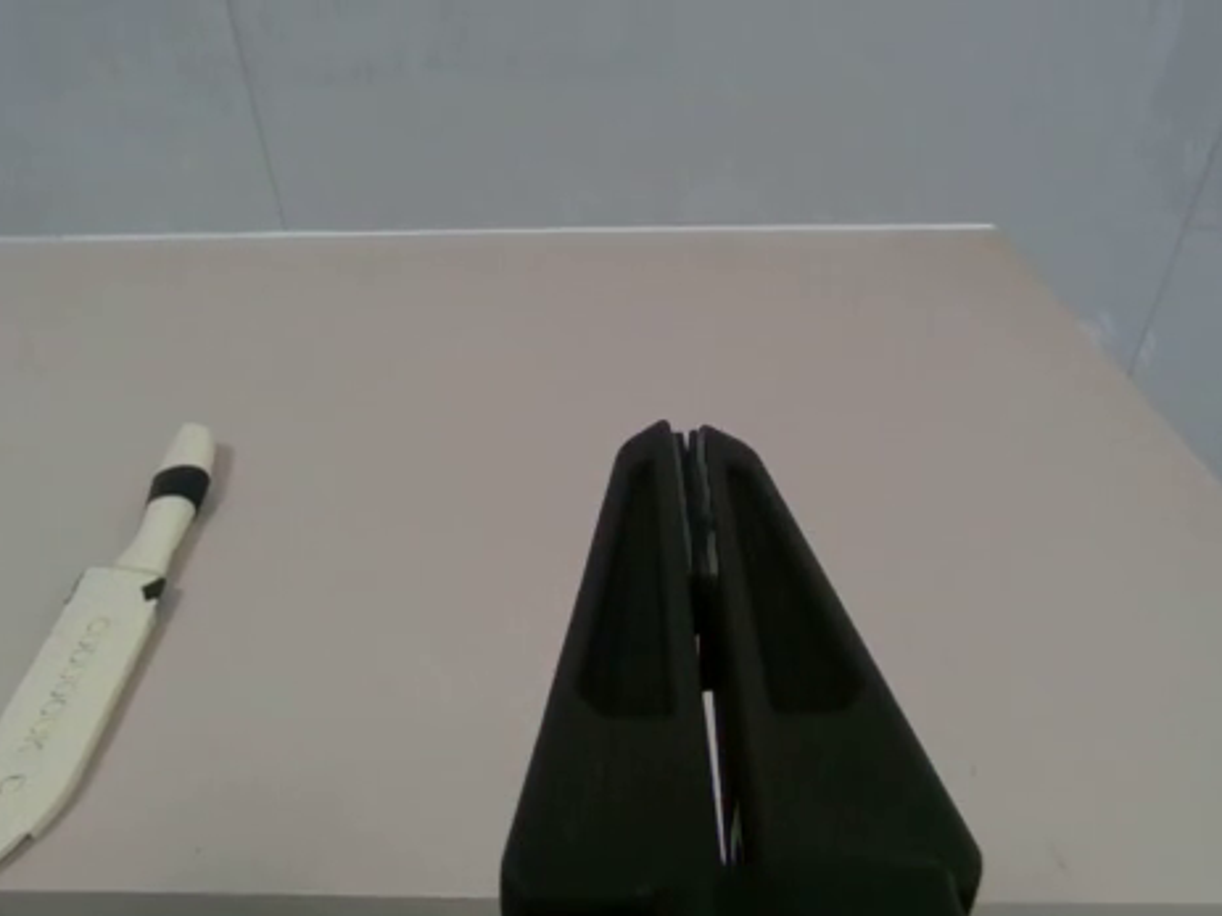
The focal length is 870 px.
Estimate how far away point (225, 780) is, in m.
0.305
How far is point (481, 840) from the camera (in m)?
0.287
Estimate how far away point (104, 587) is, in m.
0.354
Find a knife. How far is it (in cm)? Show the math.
Pixel: (72, 669)
Opposite edges: (40, 652), (122, 696)
Span in the image = sqrt((122 - 40)**2 + (696 - 652)**2) = 93 px
True span ~ 3.7 cm
Depth = focal length * true span / span in the image = 870 * 3.7 / 93 = 34.6 cm
